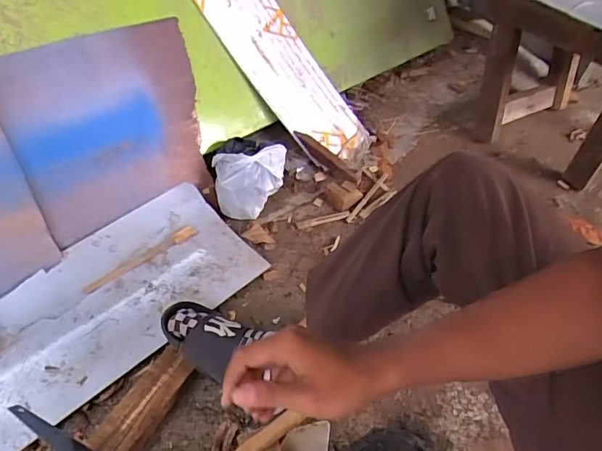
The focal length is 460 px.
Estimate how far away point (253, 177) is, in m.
0.990
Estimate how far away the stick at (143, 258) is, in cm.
94.3
